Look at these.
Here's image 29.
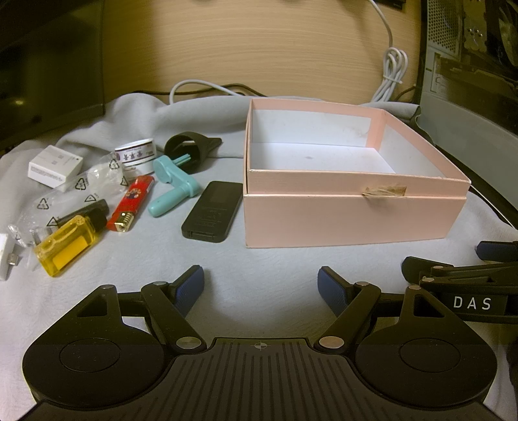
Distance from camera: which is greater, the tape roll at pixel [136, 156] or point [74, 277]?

The tape roll at pixel [136, 156]

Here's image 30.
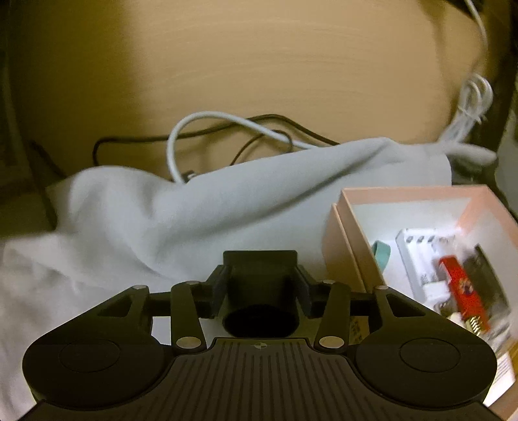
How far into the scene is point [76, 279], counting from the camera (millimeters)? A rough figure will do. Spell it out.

One hundred fifty-two millimetres

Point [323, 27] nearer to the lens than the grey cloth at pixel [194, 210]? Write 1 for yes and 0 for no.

0

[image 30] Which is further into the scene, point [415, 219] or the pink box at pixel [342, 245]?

Point [415, 219]

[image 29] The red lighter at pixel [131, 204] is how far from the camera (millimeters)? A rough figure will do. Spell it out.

Two hundred fourteen millimetres

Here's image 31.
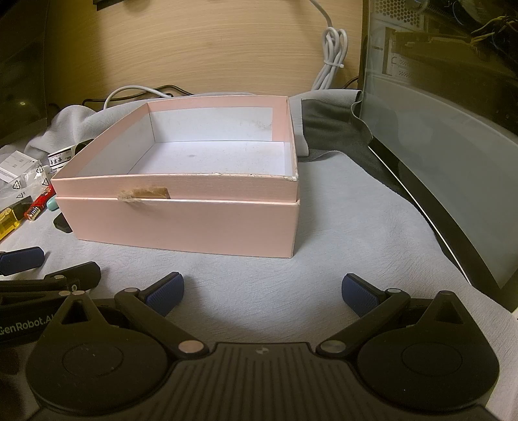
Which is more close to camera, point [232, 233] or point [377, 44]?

Point [232, 233]

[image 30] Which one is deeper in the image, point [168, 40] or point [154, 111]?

Point [154, 111]

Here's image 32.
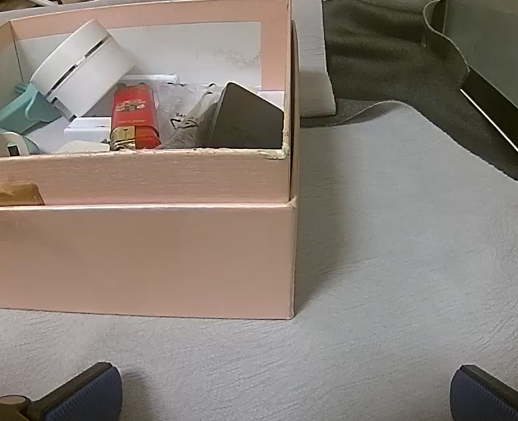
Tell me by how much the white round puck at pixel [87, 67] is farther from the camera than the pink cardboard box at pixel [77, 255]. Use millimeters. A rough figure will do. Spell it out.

One hundred five millimetres

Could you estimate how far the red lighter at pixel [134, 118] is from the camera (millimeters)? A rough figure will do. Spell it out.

Two hundred fifty-one millimetres

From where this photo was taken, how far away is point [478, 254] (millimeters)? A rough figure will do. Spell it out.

Two hundred two millimetres

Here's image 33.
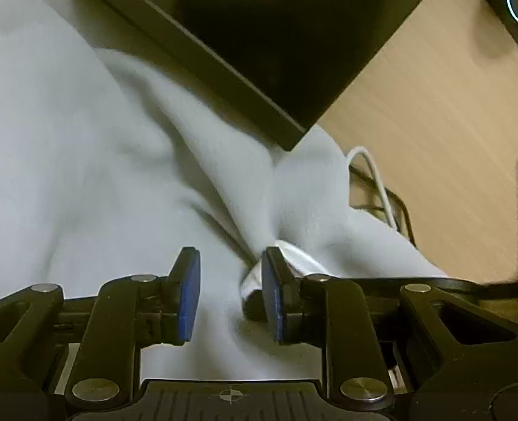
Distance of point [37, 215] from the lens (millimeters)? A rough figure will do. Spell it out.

One hundred fifty-three millimetres

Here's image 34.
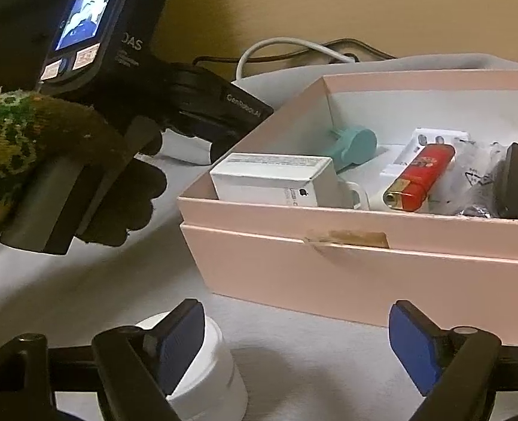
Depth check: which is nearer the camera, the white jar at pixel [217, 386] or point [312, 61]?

The white jar at pixel [217, 386]

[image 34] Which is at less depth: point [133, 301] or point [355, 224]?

Point [355, 224]

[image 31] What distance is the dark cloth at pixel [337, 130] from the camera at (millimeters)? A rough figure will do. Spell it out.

Three hundred forty-seven millimetres

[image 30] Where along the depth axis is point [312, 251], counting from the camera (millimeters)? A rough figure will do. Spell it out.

Two hundred ten millimetres

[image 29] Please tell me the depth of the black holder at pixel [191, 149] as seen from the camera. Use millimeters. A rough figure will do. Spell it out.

Two hundred seventy-two millimetres

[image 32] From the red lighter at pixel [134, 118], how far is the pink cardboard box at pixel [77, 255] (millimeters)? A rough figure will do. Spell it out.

One hundred five millimetres

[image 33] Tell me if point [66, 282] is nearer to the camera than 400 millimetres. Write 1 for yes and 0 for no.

1

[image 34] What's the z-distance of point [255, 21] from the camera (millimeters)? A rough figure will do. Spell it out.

Five hundred twenty-six millimetres

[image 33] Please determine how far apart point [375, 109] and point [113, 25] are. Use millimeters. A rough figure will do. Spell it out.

Two hundred seventy-three millimetres

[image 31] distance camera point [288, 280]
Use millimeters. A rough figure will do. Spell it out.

One hundred sixty-two millimetres

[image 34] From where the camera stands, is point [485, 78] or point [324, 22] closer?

Point [485, 78]

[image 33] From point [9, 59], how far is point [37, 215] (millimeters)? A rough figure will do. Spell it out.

Seventy millimetres

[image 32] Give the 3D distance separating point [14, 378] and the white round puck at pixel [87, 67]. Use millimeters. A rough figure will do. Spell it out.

One hundred eighty millimetres

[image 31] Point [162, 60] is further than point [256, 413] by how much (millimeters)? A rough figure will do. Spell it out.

Three hundred twenty-five millimetres

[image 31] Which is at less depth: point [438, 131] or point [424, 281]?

Point [424, 281]

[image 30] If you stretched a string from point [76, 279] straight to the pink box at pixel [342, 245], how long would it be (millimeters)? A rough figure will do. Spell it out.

Two hundred twelve millimetres

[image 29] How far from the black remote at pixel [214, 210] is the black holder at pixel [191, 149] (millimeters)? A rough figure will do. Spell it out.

One hundred millimetres

